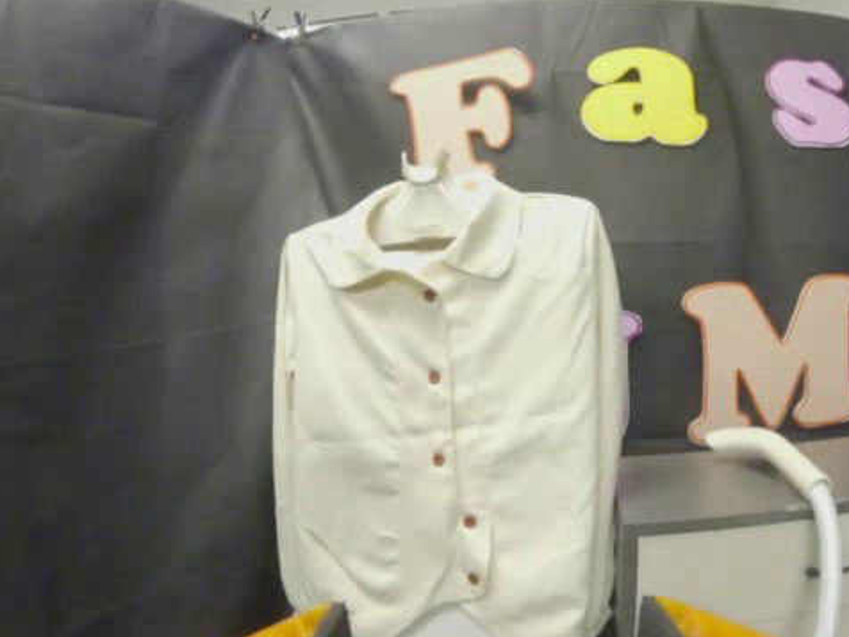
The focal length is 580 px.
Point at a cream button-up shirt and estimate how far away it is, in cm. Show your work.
Position in the image: (450, 355)
Endpoints: (273, 410), (622, 428)
Apparent size = √((622 − 273)² + (428 − 410)²) = 349 px
Real size ≈ 42.6 cm
Distance = focal length × real size / apparent size = 580 × 42.6 / 349 = 70.8 cm
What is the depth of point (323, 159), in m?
0.999
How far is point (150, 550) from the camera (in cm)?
70.7
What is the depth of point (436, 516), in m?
0.643
